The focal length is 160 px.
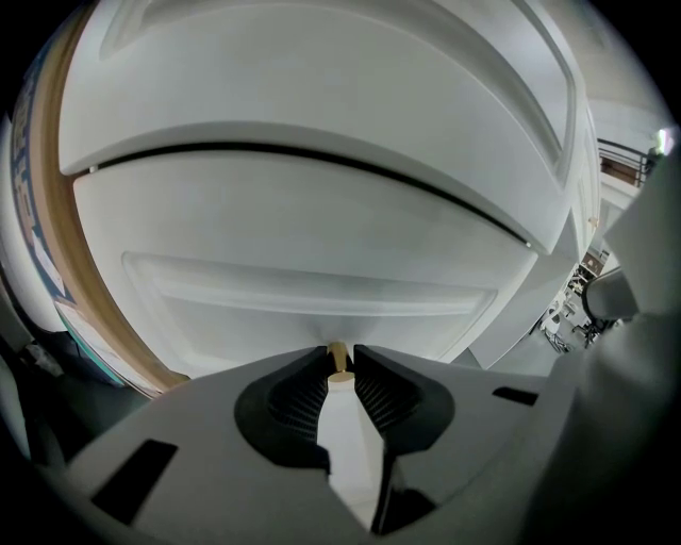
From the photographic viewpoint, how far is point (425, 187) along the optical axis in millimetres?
56

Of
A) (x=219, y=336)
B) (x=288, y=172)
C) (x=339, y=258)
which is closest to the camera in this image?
(x=288, y=172)

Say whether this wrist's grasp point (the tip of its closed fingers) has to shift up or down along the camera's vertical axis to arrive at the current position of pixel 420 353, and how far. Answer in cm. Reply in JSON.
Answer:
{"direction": "down", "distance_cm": 3.3}

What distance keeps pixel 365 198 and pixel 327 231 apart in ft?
0.062

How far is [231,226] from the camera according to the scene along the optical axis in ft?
0.175

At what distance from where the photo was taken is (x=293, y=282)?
89mm

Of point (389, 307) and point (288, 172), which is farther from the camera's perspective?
point (389, 307)

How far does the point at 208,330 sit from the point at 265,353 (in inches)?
1.98

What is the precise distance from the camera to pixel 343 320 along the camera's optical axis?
0.357 feet

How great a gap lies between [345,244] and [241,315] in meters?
0.070

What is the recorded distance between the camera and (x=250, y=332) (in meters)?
0.090

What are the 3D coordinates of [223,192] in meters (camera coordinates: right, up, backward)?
(-0.041, 0.028, -0.046)

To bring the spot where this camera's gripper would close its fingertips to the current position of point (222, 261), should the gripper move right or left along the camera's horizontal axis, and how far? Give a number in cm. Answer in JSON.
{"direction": "left", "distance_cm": 5.9}

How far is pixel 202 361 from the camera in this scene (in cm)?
10.9

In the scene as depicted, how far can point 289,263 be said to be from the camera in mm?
69

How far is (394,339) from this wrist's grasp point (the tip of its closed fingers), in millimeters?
36

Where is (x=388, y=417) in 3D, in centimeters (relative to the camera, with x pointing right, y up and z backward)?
(2.4, -7.1, -6.1)

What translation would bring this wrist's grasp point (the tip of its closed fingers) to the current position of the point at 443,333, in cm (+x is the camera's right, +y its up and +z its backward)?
(8.7, -0.5, -2.0)

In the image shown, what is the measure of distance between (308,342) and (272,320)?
0.041m

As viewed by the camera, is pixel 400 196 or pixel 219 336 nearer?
pixel 400 196

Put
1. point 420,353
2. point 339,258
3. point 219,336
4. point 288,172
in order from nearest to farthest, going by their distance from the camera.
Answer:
1. point 288,172
2. point 339,258
3. point 219,336
4. point 420,353

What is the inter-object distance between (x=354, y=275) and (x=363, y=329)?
57 mm

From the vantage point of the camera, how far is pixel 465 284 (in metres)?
0.094

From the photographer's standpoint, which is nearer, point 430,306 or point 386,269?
point 386,269

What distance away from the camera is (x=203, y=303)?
0.074 metres

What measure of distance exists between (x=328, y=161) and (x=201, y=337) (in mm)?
135

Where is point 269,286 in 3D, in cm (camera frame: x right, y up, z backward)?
(-3.3, -0.7, -7.2)
